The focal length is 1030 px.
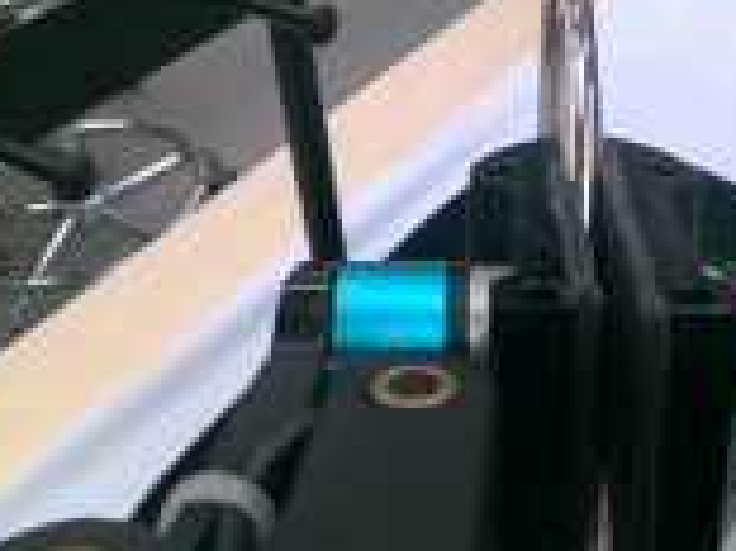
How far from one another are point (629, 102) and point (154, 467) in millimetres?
281

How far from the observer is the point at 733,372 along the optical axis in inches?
3.12

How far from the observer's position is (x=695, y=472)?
0.082 metres

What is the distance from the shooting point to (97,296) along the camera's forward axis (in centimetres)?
47.4

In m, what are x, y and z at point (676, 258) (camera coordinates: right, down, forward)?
(0.026, -0.001, 0.086)

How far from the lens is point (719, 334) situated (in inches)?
3.08

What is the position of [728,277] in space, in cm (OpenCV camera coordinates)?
(3.2, 0.0, 8.7)

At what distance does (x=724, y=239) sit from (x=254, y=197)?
0.735 feet

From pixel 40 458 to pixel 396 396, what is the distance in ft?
1.125

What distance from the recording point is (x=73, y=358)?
44.7 cm

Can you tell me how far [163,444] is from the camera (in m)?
0.388

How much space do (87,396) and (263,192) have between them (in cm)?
13.5

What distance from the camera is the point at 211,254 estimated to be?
0.482 meters

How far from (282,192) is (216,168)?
0.933m

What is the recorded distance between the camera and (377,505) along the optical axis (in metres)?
0.063

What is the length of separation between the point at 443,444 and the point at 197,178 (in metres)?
1.309

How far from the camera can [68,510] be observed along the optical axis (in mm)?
370

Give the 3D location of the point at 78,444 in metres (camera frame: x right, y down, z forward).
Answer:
(-0.104, 0.061, 0.394)
